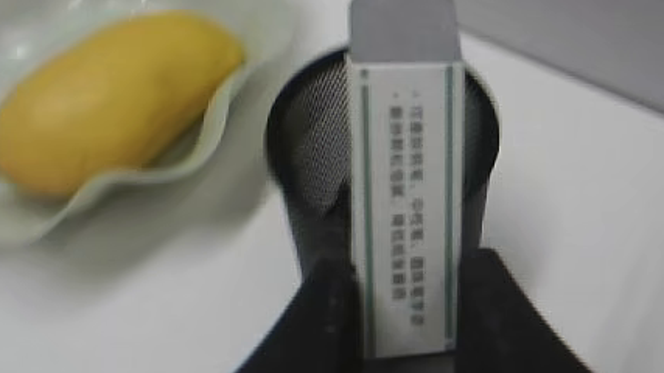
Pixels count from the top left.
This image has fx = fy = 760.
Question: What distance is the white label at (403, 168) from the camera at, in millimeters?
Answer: 105 mm

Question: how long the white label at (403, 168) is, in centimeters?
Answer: 4.1 cm

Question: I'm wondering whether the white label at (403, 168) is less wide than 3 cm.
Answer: yes

